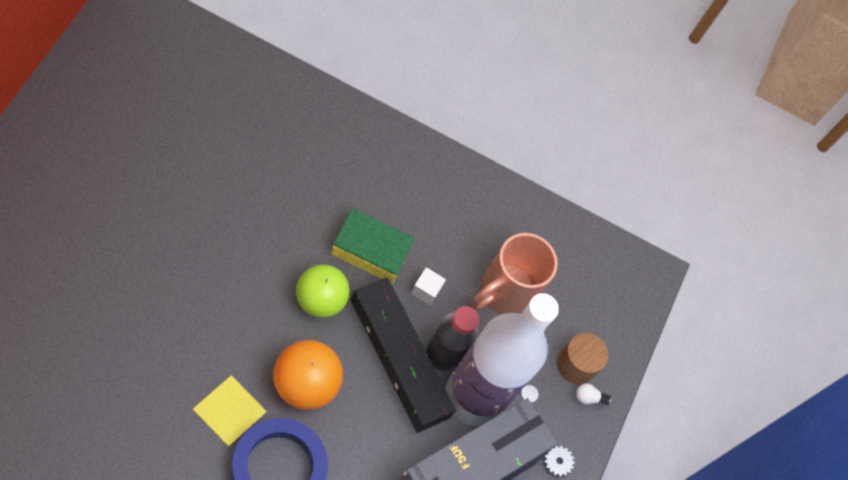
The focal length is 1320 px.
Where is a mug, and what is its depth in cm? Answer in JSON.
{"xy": [524, 267], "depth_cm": 169.5}
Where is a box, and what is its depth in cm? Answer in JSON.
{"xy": [402, 355], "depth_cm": 159.0}
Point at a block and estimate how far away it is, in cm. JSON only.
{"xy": [428, 286], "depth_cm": 164.2}
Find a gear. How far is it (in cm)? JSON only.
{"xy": [563, 460], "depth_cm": 160.0}
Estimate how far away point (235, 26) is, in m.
1.772
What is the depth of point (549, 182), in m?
2.800
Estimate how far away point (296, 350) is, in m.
1.530
